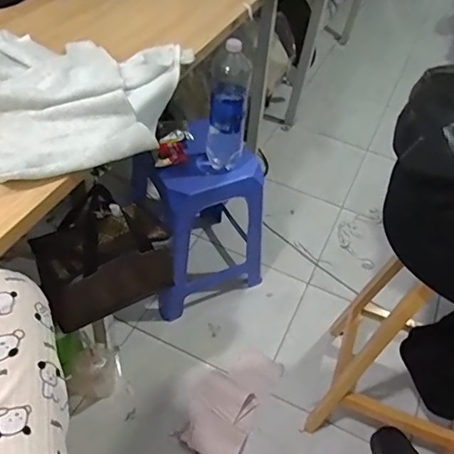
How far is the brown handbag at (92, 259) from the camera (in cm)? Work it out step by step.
Edges: (49, 304), (169, 248)
True span ≈ 23.5 cm
Span in pixels = √((169 − 49)² + (304 − 248)²) = 132 px
Focal length ≈ 480 px
Distance = focal length × true span / span in pixels = 480 × 23.5 / 132 = 85.5 cm
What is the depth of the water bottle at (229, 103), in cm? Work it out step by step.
Edges: (234, 37), (226, 170)
True span ≈ 31.0 cm
Span in pixels = √((234 − 226)² + (170 − 37)²) = 133 px
Distance = focal length × true span / span in pixels = 480 × 31.0 / 133 = 111.9 cm
